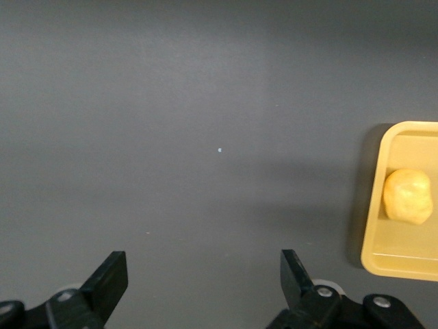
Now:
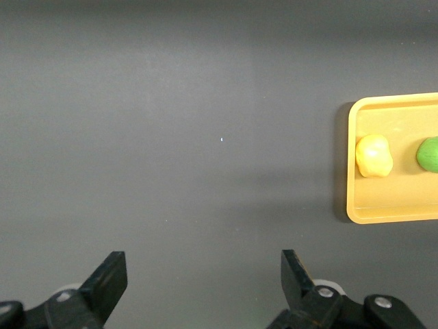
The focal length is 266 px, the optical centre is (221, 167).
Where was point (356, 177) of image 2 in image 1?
[380, 218]
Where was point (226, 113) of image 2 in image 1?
[228, 119]
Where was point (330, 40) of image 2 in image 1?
[371, 41]
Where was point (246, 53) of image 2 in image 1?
[260, 49]
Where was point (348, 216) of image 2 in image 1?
[363, 262]
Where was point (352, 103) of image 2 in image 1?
[389, 125]
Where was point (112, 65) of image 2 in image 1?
[102, 48]
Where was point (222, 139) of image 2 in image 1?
[220, 150]
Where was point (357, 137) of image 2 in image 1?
[389, 168]
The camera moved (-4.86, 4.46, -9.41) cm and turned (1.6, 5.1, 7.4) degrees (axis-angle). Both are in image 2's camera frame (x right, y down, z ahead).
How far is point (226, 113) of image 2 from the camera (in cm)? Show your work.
Match in image 1: (228, 119)
Lens distortion: small
Corrected for the turn = (228, 119) rotated by (-1.6, -5.1, -7.4) degrees = (199, 128)
Parallax in x = 199 - 226 = -27 px
Pixels from centre = 199 - 221 = -22 px
Depth = (focal length × move right - pixels from centre × move ahead) / parallax = (266 × (-4.86) - (-22) × (-9.41)) / (-27) = (-1292.76 - 207.02) / (-27) = -1499.78 / (-27) = 55.5 cm
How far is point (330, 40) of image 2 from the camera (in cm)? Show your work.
Match in image 1: (371, 41)
Lens distortion: small
Corrected for the turn = (371, 41) rotated by (-1.6, -5.1, -7.4) degrees = (324, 39)
Parallax in x = 324 - 330 = -6 px, too small to triangulate
Depth by eye ≈ 52.0 cm
